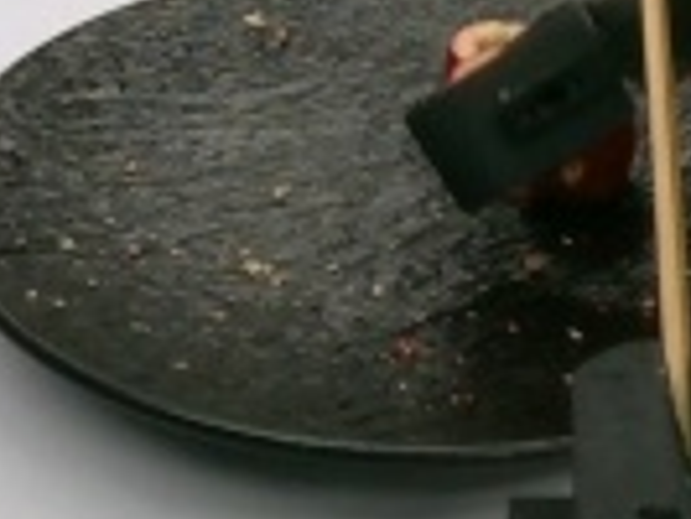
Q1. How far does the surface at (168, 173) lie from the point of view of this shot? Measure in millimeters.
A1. about 279 millimeters

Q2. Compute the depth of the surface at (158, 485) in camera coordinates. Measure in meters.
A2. about 0.213 meters

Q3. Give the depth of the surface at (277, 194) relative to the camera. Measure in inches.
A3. about 10.8 inches

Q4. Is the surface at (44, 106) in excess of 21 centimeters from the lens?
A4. yes

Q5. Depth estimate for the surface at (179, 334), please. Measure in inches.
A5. about 8.9 inches

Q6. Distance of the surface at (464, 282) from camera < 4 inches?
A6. no

